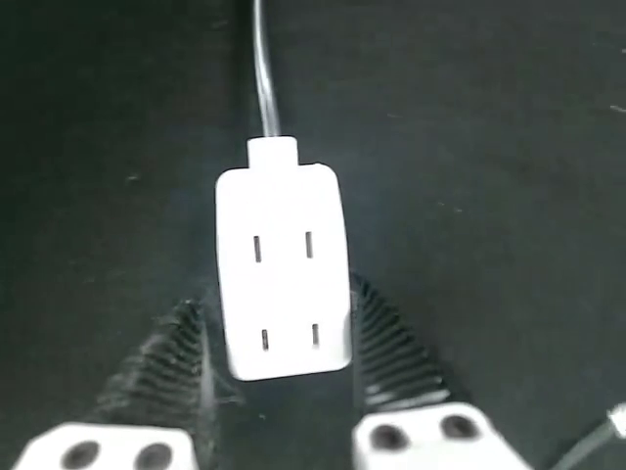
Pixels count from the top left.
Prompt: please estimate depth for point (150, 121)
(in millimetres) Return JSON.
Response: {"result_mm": 121}

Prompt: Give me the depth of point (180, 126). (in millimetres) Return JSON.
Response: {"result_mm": 123}

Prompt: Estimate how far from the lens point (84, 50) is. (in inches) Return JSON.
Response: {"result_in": 4.5}

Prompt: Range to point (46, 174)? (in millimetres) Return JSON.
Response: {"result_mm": 119}

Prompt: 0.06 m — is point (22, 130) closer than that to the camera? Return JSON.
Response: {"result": false}

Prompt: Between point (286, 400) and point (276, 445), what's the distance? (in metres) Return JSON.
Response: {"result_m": 0.017}

